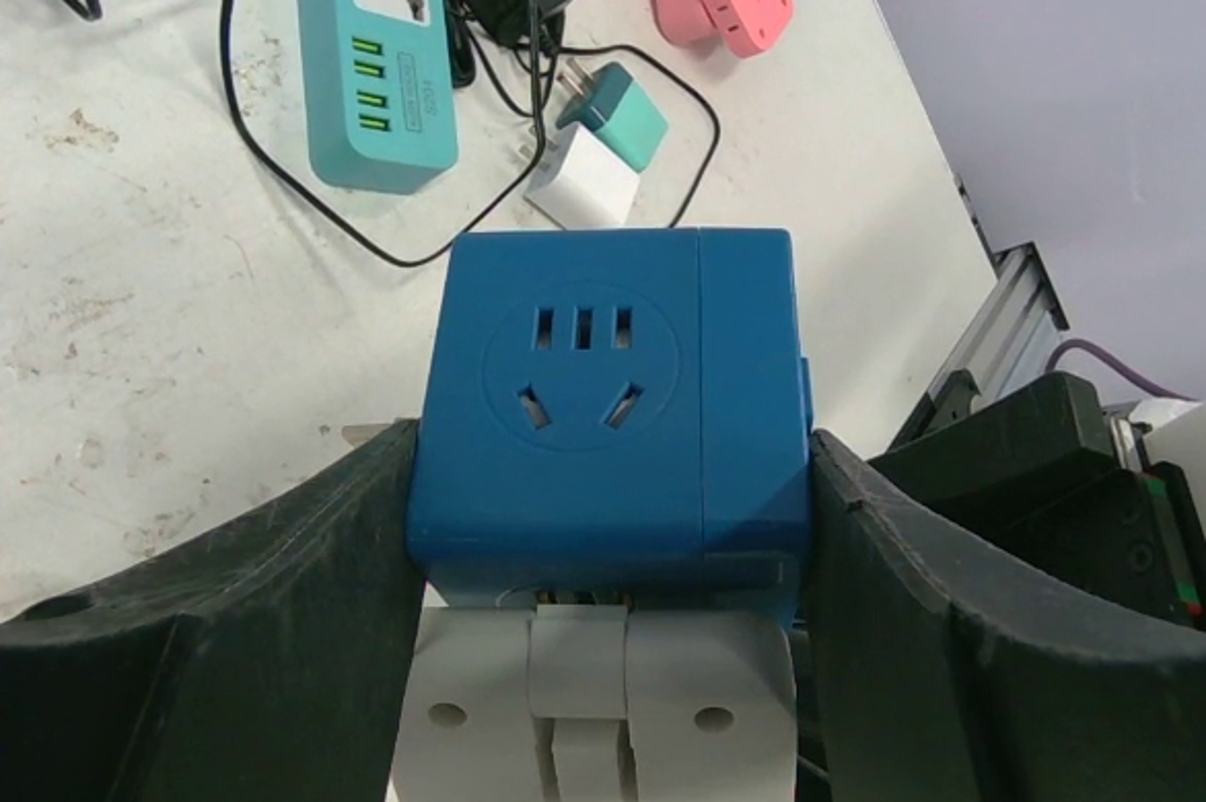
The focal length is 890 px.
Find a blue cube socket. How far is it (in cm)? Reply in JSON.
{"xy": [610, 459], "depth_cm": 12.9}
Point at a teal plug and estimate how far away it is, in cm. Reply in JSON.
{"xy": [616, 110], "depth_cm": 43.6}
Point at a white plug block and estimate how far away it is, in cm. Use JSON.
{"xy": [581, 192], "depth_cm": 41.1}
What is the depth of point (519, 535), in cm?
12.5
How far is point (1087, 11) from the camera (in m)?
0.695
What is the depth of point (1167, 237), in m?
0.746
